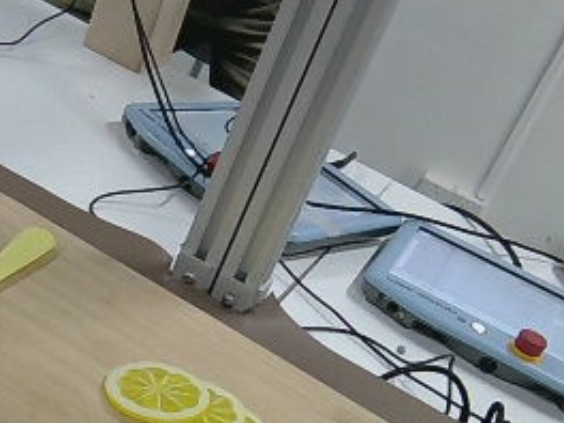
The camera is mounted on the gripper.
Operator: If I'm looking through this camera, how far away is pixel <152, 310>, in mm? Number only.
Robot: 624
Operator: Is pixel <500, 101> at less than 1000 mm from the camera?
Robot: no
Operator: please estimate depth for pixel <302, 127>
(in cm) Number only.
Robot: 63.7
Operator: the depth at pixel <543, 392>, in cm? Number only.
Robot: 97.8
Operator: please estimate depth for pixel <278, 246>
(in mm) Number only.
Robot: 672
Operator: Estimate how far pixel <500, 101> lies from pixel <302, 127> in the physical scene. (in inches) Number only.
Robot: 78.1
